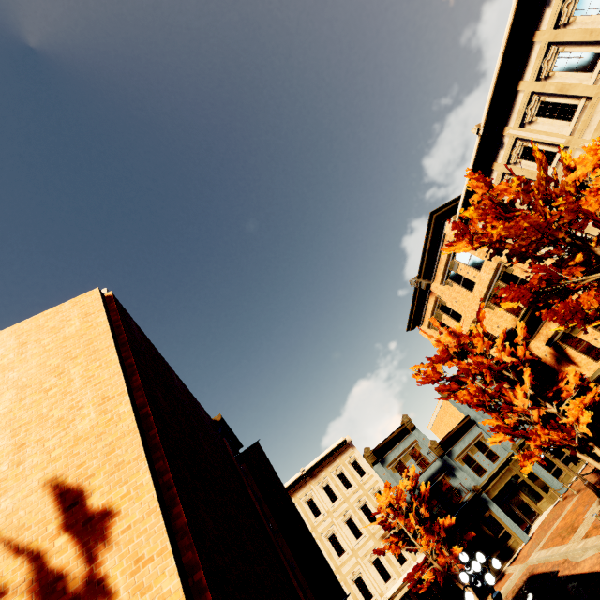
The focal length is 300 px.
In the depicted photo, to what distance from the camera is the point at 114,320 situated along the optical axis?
6.17 m

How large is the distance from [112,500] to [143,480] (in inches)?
14.7

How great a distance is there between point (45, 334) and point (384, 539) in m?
26.9

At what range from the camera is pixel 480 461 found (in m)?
25.7

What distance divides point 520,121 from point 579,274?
8.93 m

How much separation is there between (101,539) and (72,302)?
190 inches

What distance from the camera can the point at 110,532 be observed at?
132 inches

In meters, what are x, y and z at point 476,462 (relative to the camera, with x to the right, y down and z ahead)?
(15.20, 13.99, 25.80)

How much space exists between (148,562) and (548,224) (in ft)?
37.2

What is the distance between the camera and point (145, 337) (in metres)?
7.75

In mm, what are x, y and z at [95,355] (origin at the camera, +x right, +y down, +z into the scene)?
(-3587, 977, 5254)

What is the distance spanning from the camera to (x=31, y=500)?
12.2ft

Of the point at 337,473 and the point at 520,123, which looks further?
the point at 337,473

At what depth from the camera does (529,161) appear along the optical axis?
46.1 ft

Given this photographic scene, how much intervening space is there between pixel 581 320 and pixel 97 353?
11.7m

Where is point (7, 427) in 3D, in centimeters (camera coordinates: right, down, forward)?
(-438, 190, 448)

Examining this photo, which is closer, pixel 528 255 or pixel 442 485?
pixel 528 255

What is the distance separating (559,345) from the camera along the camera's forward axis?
16.7 m

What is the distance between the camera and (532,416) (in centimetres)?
1497

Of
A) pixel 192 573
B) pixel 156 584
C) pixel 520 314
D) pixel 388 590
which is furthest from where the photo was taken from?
pixel 388 590

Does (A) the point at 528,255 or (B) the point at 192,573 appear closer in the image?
(B) the point at 192,573

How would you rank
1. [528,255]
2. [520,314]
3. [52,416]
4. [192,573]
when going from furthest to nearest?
[520,314] > [528,255] > [52,416] > [192,573]

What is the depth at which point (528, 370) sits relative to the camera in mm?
15555
